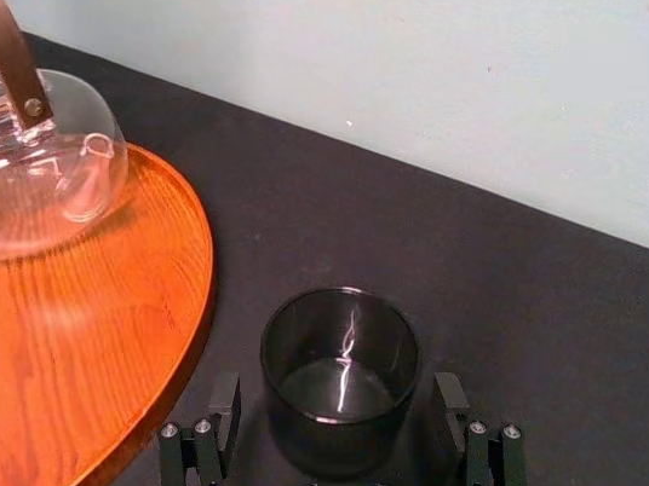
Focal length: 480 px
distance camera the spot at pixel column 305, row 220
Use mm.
Its depth is about 336 millimetres.

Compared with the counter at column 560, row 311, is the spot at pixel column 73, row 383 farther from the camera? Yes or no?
no

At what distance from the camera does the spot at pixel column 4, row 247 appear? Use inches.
Roughly 11.0 inches from the viewpoint.

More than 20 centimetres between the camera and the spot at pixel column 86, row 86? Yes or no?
yes

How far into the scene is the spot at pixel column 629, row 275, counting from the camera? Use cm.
Looks like 30.1 centimetres.

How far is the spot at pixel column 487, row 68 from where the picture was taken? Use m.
About 0.311 metres from the camera.

